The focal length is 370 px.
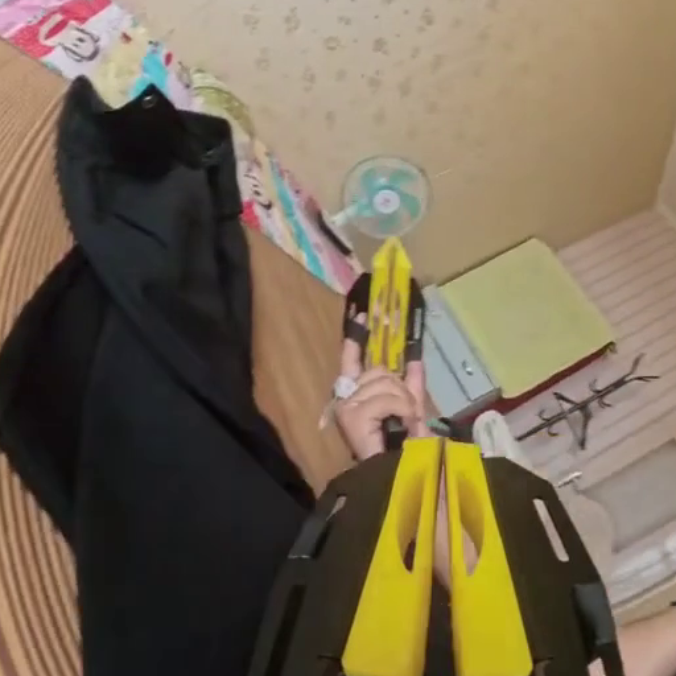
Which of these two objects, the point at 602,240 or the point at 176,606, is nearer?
the point at 176,606

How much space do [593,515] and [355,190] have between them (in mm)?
2473

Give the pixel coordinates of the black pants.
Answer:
(152, 424)

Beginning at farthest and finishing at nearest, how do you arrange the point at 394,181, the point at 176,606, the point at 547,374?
the point at 547,374, the point at 394,181, the point at 176,606

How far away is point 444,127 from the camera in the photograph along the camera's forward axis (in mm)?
1654

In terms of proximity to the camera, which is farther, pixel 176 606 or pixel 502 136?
pixel 502 136

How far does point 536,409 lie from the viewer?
7.561 feet

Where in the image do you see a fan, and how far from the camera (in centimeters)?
[384, 197], 153.0 centimeters

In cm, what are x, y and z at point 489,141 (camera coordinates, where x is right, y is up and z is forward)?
(70.1, 108.4, 178.0)

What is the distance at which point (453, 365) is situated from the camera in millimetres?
2289

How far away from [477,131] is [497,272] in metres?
1.099

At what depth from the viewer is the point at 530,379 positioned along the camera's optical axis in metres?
2.141

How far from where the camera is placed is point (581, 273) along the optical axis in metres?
2.553

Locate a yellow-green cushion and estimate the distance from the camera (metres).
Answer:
(523, 316), 2.314 metres

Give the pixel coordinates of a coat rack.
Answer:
(588,404)

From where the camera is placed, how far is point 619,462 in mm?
1937

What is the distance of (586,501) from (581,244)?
6.860 feet

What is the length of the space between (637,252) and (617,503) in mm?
2081

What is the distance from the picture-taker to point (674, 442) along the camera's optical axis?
1.814 m

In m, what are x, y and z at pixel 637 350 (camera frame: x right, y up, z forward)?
(2.149, 0.044, 2.148)

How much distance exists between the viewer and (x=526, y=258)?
247.2 centimetres
